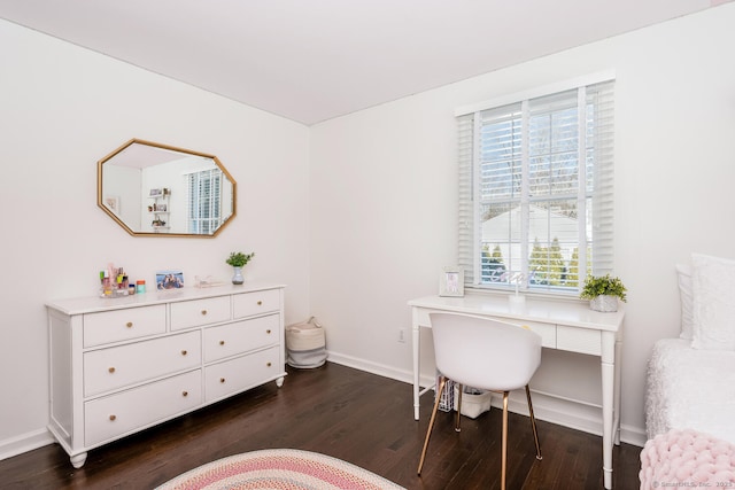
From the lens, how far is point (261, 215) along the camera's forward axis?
350 centimetres

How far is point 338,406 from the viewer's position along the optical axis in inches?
106

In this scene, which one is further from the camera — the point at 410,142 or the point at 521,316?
the point at 410,142

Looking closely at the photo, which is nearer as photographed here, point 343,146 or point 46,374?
point 46,374

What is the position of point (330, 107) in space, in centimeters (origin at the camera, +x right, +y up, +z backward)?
(-35, 130, -346)

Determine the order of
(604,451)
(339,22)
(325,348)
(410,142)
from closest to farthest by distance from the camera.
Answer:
(604,451)
(339,22)
(410,142)
(325,348)

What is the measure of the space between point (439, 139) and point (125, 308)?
2.52 m

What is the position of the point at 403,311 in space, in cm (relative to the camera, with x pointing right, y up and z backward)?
(32, -59, -325)

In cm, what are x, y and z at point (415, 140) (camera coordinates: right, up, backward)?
(41, 91, -317)

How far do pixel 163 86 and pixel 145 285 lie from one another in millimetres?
1510

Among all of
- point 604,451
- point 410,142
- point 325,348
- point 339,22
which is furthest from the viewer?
point 325,348

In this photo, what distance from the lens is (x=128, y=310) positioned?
215 cm

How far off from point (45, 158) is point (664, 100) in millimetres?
3723

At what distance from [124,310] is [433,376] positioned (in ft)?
7.49

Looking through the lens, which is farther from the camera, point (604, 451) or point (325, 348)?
point (325, 348)

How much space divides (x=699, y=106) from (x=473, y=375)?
1958mm

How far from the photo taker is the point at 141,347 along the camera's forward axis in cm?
220

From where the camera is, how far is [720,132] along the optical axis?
1983 mm

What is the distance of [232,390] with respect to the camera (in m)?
2.71

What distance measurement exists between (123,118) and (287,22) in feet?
4.58

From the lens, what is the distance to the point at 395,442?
7.22ft

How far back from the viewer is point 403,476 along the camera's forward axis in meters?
1.86

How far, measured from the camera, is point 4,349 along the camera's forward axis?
210cm
